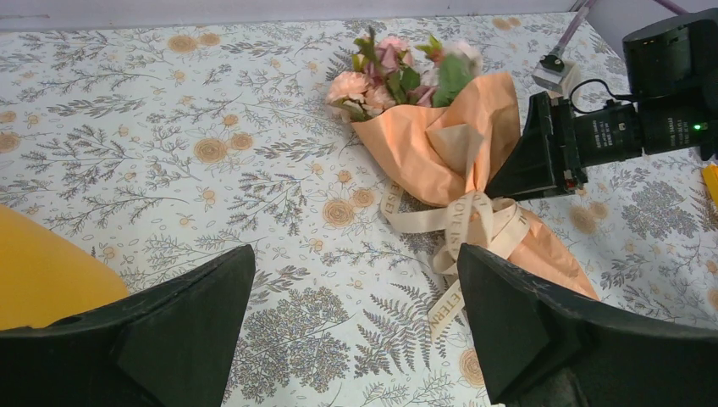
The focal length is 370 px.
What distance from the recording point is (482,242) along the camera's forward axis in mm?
388

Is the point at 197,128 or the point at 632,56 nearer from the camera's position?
the point at 632,56

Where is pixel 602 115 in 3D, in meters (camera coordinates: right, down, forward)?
(0.247, -0.094, 0.369)

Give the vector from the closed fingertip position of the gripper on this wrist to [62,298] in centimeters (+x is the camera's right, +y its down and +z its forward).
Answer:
(-20.2, 4.3, 9.7)

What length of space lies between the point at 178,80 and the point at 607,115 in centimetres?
53.2

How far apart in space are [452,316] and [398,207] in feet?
0.496

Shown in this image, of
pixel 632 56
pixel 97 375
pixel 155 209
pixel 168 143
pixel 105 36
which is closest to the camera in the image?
pixel 97 375

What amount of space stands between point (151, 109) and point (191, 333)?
0.473 meters

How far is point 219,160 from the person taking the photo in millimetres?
459

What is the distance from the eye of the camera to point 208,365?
4.13 inches

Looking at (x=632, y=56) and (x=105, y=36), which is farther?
(x=105, y=36)

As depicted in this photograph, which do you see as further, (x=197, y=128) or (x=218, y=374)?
(x=197, y=128)

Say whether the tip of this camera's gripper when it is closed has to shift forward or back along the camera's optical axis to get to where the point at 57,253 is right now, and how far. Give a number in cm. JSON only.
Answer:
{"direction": "forward", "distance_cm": 10.0}

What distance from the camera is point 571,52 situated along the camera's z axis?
2.476 ft

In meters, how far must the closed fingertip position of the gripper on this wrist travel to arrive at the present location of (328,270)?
0.277

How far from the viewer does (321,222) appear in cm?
44.7

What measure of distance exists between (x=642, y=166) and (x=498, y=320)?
2.271 ft

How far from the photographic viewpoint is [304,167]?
48.0 cm

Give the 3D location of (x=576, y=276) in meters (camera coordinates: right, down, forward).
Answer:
(0.239, 0.077, 0.401)

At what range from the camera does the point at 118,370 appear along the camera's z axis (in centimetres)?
6.6

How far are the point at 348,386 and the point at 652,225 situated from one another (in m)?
0.530

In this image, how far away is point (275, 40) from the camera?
0.587 meters

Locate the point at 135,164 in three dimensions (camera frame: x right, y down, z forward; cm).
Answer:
(-27.1, -5.2, 43.3)

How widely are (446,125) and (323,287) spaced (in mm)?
246

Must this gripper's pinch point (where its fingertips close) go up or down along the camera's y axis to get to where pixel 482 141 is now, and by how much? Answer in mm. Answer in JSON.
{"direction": "up", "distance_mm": 95}

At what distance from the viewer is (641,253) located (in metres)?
0.530

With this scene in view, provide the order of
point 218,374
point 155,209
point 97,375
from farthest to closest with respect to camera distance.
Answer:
1. point 155,209
2. point 218,374
3. point 97,375
